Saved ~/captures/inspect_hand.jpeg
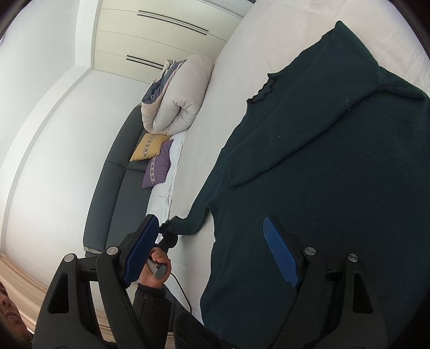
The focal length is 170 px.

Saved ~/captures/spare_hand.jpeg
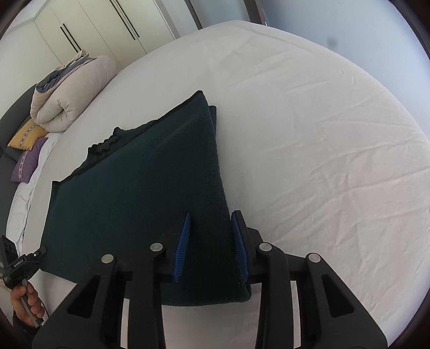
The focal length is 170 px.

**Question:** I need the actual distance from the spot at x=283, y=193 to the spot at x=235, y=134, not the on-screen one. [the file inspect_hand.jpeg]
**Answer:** Straight line: 30.7 centimetres.

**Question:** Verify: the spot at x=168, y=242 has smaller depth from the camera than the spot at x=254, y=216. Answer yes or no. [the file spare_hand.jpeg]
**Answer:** yes

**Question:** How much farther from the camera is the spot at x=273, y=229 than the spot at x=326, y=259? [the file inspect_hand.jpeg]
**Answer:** The spot at x=273, y=229 is farther by 3.7 centimetres.

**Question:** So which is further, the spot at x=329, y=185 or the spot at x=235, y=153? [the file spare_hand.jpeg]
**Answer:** That's the spot at x=235, y=153.

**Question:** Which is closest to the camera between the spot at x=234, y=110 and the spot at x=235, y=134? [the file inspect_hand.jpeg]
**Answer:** The spot at x=235, y=134 is nearer the lens.

